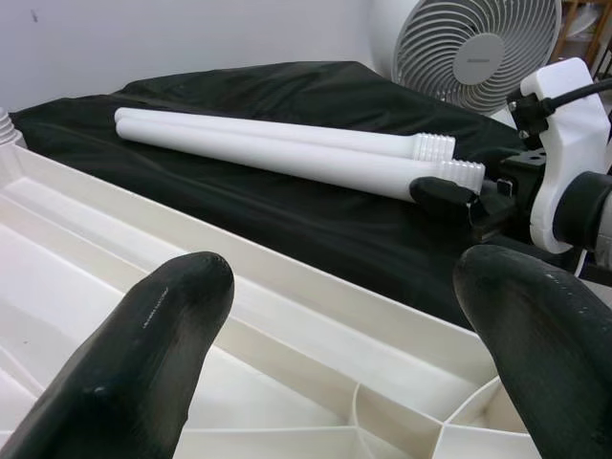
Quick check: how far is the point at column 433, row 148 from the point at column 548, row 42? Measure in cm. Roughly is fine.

39cm.

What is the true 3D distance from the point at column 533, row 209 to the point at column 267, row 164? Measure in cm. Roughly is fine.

23cm.

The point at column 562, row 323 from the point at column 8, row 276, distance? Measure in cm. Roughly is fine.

32cm.

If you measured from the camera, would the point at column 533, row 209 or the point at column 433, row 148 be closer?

The point at column 533, row 209.

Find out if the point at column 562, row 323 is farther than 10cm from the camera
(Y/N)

N.

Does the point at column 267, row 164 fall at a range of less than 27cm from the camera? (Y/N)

N.

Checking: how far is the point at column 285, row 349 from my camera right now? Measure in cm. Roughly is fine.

20cm.

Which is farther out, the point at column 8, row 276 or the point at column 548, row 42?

The point at column 548, row 42.

